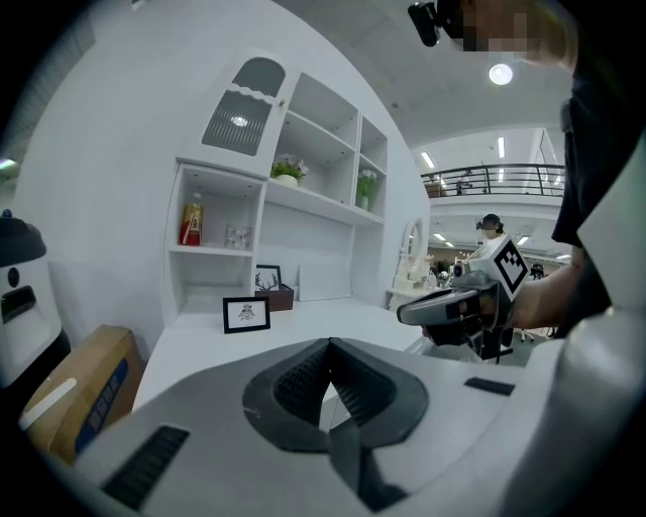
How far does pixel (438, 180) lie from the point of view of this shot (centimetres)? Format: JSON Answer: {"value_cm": 339.0}
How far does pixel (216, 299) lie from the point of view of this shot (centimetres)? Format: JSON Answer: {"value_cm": 59.9}
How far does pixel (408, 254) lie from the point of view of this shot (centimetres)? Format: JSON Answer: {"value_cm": 155.1}
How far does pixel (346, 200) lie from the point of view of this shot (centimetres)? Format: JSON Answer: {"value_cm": 72.0}
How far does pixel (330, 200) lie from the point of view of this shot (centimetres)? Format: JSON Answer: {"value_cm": 62.7}
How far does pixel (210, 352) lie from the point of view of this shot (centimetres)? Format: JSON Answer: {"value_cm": 29.7}
